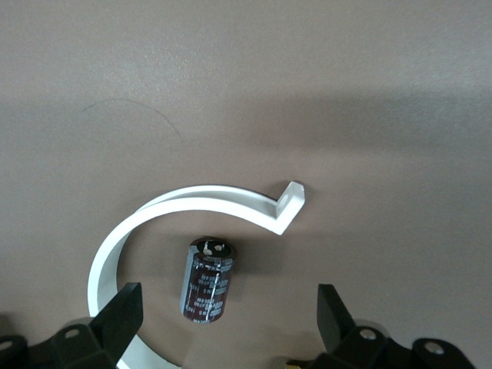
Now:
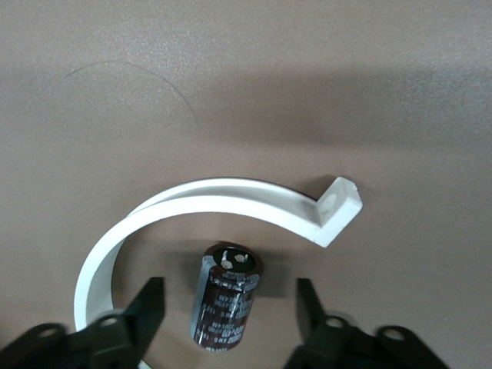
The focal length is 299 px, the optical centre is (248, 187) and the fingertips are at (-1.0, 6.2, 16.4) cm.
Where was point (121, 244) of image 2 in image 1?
[124, 239]
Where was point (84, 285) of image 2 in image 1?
[95, 276]
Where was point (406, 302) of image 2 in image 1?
[353, 280]
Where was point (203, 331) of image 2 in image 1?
[190, 306]
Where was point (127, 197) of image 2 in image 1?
[129, 202]
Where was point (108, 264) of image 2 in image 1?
[114, 256]
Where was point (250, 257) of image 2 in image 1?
[226, 246]
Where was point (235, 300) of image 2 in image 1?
[214, 279]
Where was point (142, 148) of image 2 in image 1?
[141, 164]
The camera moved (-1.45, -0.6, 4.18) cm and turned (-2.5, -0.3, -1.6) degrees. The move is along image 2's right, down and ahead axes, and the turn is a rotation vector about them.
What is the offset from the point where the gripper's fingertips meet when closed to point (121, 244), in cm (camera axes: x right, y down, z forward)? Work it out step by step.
In image 1: (124, 239)
Lens distortion: small
Without the rotation = (124, 239) rotated by (2.5, 0.3, 1.6) degrees = (125, 222)
Shift in y = 222 - 244 = -22 px
Pixels from centre = 222 - 187 = 35 px
Depth = (focal length * move down - pixels from centre * move ahead) / shift = (299 * (-0.6) - 35 * 4.18) / (-22) = (-179.4 - 146.3) / (-22) = -325.7 / (-22) = 14.8 cm
Right of the camera = (x - centre x) * depth / focal length = (121 - 248) * 14.8 / 299 = -6.3 cm
Down from the camera = (y - centre y) * depth / focal length = (244 - 187) * 14.8 / 299 = 2.8 cm
Offset = (right, down, depth) - fingertips = (-6.3, 2.8, 14.8) - (-1.0, 6.2, 16.4) = (-5.3, -3.4, -1.6) cm
Between the fingers? no
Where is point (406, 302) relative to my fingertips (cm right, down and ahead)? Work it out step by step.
In image 1: (353, 280)
Lens distortion: small
Without the rotation = (353, 280) rotated by (2.5, 0.3, 1.6) degrees = (351, 269)
Shift in x = 351 - 406 = -55 px
Pixels from centre = 351 - 248 = 103 px
Depth = (focal length * move right - pixels from centre * move ahead) / shift = (299 * (-1.45) - 103 * 4.18) / (-55) = (-433.55 - 430.54) / (-55) = -864.09 / (-55) = 15.7 cm
Right of the camera = (x - centre x) * depth / focal length = (406 - 248) * 15.7 / 299 = 8.3 cm
Down from the camera = (y - centre y) * depth / focal length = (302 - 187) * 15.7 / 299 = 6.0 cm
Offset = (right, down, depth) - fingertips = (8.3, 6.0, 15.7) - (-1.0, 6.2, 16.4) = (9.3, -0.2, -0.7) cm
Between the fingers? no
